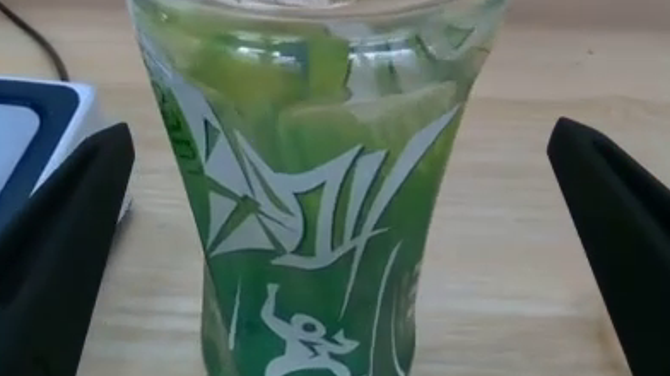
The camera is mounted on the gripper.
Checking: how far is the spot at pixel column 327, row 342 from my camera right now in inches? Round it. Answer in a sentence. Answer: The image puts the spot at pixel column 327, row 342 at a depth of 5 inches.
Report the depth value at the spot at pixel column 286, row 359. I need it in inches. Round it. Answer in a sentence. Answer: The spot at pixel column 286, row 359 appears at a camera distance of 6 inches.
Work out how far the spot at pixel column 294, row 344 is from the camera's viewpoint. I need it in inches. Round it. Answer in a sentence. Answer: The distance from the camera to the spot at pixel column 294, row 344 comes out to 5 inches.
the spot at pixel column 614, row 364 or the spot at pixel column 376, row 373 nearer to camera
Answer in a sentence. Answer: Looking at the spot at pixel column 614, row 364 and the spot at pixel column 376, row 373, the camera sits closer to the spot at pixel column 376, row 373.
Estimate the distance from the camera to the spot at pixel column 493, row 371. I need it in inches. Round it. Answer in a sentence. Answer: The spot at pixel column 493, row 371 sits 8 inches from the camera.
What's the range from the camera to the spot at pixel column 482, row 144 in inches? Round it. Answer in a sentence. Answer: In camera coordinates, the spot at pixel column 482, row 144 has a depth of 11 inches.
